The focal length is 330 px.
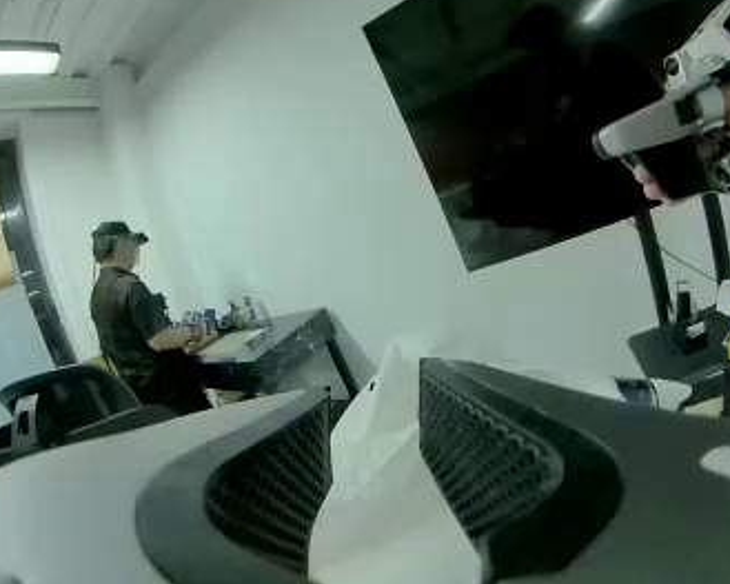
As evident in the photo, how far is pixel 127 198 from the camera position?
6.522 ft

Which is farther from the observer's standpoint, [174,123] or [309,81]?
[174,123]

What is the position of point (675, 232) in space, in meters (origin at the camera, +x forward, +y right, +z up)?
(0.857, 1.022, 0.136)

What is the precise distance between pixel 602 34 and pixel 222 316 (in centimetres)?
221.8

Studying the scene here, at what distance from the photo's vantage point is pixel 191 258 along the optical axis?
215.9 cm

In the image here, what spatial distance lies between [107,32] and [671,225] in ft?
10.145

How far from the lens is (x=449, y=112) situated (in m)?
0.692

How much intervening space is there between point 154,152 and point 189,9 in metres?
1.011

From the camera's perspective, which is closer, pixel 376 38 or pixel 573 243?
pixel 376 38

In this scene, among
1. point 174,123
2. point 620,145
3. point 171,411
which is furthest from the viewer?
point 174,123

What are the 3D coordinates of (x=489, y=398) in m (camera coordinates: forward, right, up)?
(0.084, 0.031, -0.028)

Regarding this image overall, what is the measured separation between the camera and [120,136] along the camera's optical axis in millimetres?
1827

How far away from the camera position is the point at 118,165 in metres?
1.937

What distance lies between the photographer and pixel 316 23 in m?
1.140

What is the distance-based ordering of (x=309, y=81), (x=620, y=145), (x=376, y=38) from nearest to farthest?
1. (x=620, y=145)
2. (x=376, y=38)
3. (x=309, y=81)

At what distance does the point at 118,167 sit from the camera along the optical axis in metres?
1.946

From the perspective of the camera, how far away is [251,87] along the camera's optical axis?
141.9 cm

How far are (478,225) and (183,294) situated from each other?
2.034 metres

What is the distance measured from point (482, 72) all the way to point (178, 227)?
2174 mm

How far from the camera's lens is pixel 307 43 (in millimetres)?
1198

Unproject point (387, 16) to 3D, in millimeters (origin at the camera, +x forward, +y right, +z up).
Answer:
(646, 55, 676)

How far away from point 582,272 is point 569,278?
0.054 metres

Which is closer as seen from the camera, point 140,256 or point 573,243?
point 573,243
